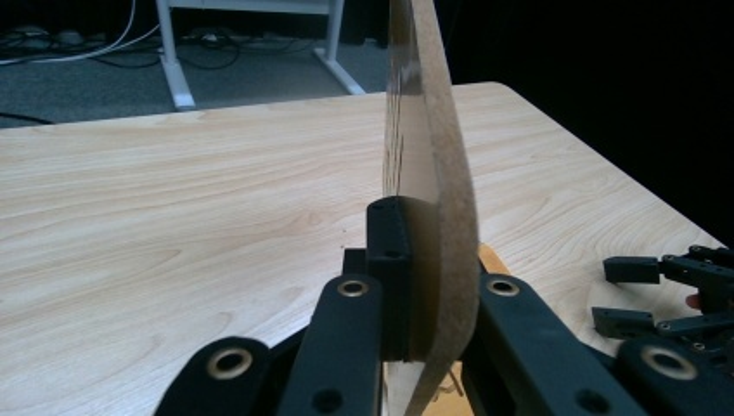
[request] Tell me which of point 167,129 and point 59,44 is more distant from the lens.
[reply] point 59,44
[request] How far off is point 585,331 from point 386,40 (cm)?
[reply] 224.4 cm
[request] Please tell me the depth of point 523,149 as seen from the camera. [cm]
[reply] 47.3 cm
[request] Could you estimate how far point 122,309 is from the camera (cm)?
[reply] 23.1 cm
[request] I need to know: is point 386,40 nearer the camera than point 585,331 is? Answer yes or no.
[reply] no
